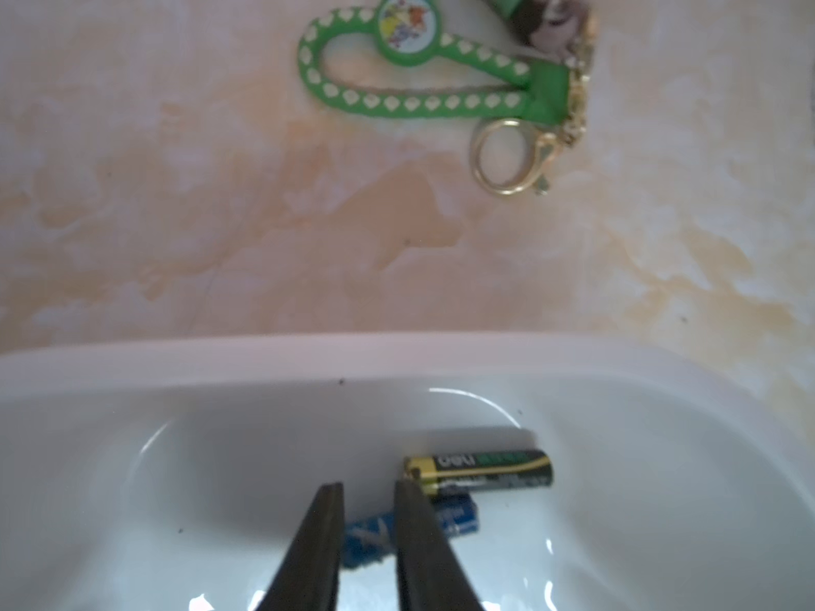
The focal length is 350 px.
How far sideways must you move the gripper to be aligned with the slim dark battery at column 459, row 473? Right 0.028 metres.
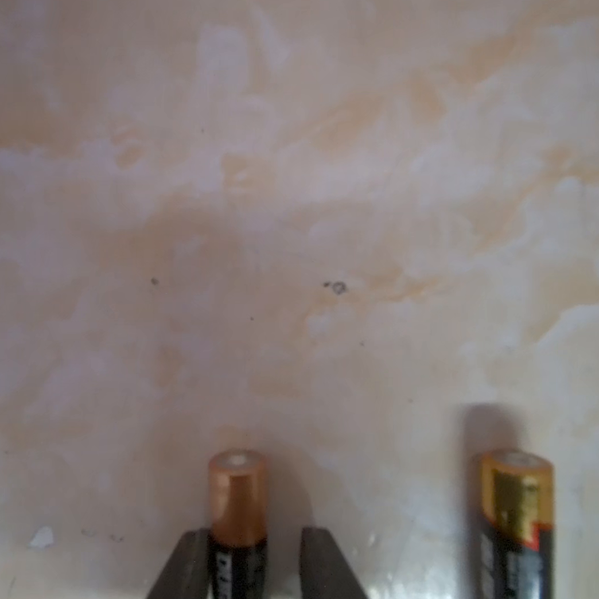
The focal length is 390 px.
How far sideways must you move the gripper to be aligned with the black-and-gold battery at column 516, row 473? Right 0.057 metres.
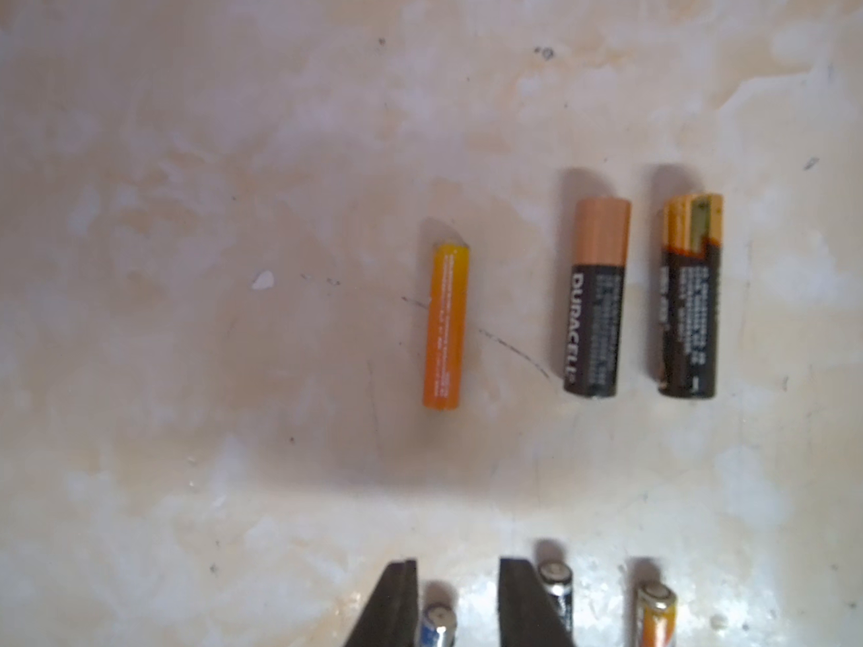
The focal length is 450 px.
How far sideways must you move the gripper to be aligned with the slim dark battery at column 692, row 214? Right 0.061 metres.
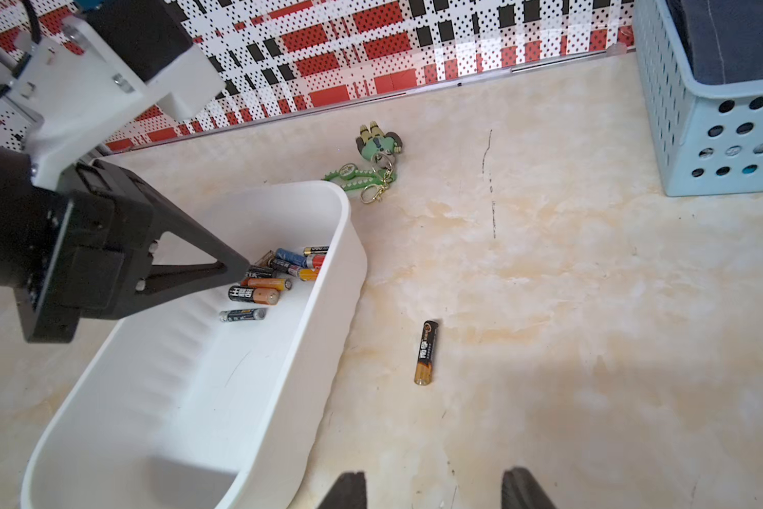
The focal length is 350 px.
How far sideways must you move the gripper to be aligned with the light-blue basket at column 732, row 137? Right 0.188 metres.
